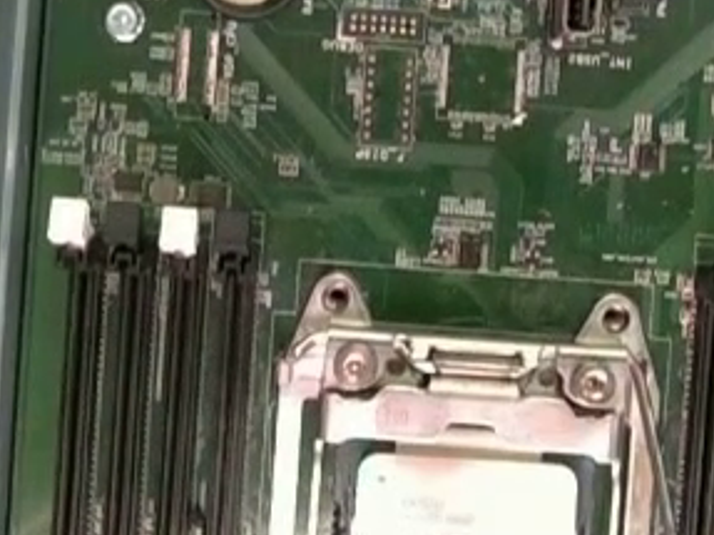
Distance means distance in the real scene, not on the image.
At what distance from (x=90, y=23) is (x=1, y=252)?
4.9cm

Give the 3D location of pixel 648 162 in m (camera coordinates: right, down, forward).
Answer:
(0.058, -0.021, 0.195)

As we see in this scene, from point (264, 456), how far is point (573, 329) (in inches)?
2.61

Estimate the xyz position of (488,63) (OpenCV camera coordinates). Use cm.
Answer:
(2.6, -4.1, 19.5)

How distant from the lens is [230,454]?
7.88 inches

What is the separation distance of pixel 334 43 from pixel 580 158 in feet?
0.178

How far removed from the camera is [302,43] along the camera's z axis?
0.195m

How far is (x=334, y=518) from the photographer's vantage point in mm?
198

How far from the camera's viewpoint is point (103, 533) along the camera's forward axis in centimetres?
20.1

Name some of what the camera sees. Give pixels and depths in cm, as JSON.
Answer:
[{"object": "cpu cover", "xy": [449, 376], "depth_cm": 19.4}]

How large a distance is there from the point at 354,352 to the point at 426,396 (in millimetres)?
16

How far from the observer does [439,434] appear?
0.637 ft

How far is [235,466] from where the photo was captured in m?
0.200

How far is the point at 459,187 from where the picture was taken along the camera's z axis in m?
0.197

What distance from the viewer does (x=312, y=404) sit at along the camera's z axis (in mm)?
197
